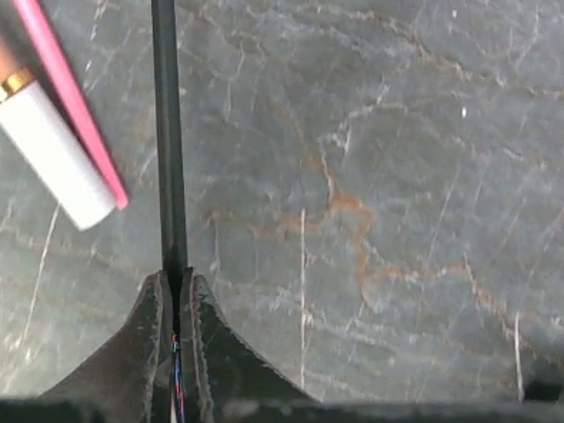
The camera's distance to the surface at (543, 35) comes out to 19.8 cm.
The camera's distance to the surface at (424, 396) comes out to 22.4 cm.
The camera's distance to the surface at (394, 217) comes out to 20.0 cm.
